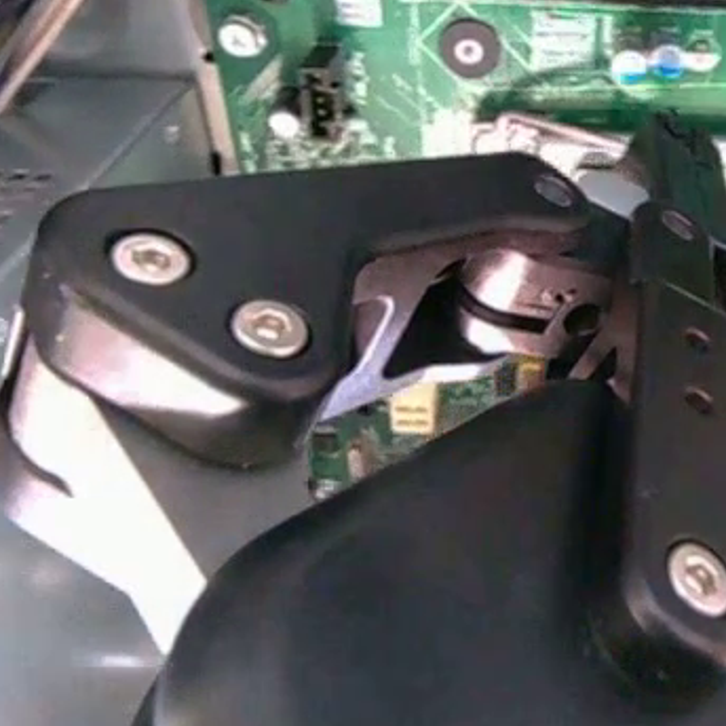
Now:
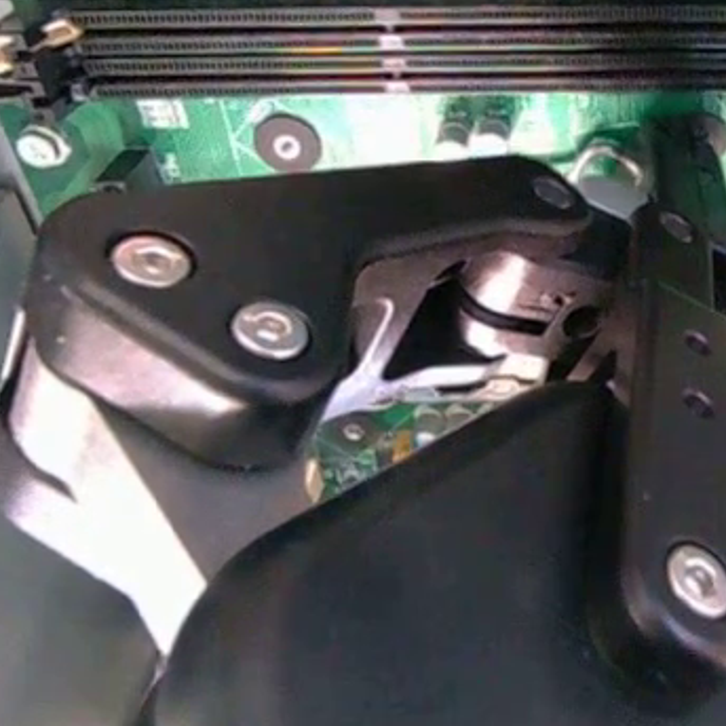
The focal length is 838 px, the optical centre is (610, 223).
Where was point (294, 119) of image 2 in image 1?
[480, 23]
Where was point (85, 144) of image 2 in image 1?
[279, 37]
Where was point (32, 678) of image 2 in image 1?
hidden
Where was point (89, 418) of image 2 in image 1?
on the gripper
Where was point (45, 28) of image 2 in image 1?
out of view
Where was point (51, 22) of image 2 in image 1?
out of view
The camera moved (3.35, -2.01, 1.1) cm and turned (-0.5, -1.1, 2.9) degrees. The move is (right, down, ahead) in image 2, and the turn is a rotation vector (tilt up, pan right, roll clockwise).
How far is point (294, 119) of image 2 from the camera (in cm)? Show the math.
In image 1: (480, 23)
Lens distortion: small
Without the rotation = (480, 23) rotated by (0.5, 1.1, -2.9) degrees = (486, 22)
Parallax in x = 486 - 294 = 192 px
Pixels from centre = 486 - 610 = -124 px
Depth = (focal length × move right - pixels from centre × move ahead) / parallax = (838 × 3.35 - (-124) × 1.1) / 192 = (2807.3 - (-136.4)) / 192 = 2943.7 / 192 = 15.3 cm
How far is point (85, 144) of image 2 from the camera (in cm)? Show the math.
In image 1: (279, 37)
Lens distortion: small
Without the rotation = (279, 37) rotated by (0.5, 1.1, -2.9) degrees = (288, 47)
Parallax in x = 288 - 85 = 203 px
Pixels from centre = 288 - 610 = -322 px
Depth = (focal length × move right - pixels from centre × move ahead) / parallax = (838 × 3.35 - (-322) × 1.1) / 203 = (2807.3 - (-354.2)) / 203 = 3161.5 / 203 = 15.6 cm
